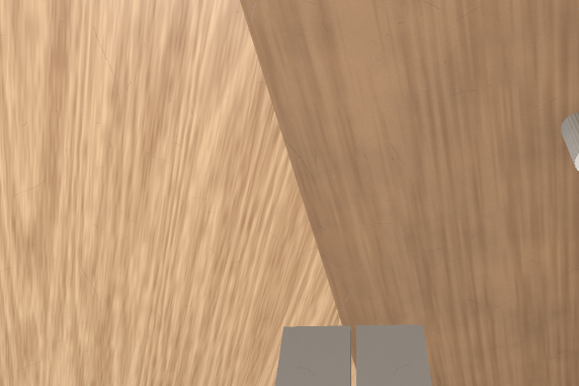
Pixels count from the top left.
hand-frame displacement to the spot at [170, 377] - 13.6 centimetres left, 26.2 centimetres down and 28.7 centimetres forward
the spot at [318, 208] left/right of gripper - left
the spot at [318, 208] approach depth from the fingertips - 25.1 centimetres
